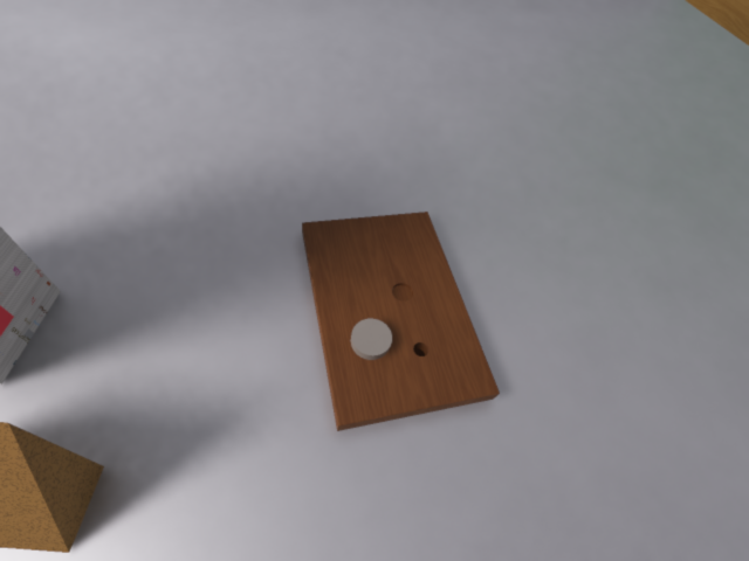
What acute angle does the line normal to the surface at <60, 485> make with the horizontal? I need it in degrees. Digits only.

0

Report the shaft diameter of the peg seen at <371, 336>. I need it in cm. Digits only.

2.7

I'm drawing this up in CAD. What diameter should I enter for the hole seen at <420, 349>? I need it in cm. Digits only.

1.0

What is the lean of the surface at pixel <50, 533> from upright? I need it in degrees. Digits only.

24

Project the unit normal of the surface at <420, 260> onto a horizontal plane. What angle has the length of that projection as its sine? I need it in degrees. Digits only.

0

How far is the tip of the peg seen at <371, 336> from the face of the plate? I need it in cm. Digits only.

0.7

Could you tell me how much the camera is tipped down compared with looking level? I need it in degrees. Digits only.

55

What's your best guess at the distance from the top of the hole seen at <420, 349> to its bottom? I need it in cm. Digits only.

1.0

